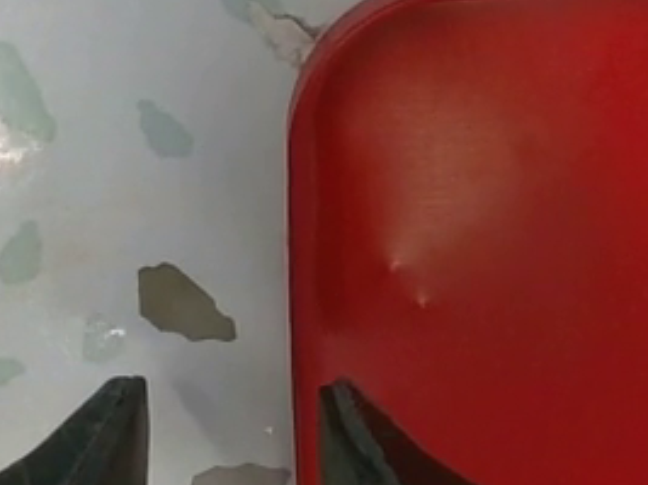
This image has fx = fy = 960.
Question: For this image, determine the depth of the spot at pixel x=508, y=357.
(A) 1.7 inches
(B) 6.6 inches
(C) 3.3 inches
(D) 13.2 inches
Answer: (B) 6.6 inches

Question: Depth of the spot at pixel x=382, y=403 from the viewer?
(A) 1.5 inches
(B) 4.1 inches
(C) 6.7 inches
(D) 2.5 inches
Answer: (C) 6.7 inches

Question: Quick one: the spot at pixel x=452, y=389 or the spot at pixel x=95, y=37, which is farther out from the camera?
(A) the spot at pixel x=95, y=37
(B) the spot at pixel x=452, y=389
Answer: (B) the spot at pixel x=452, y=389

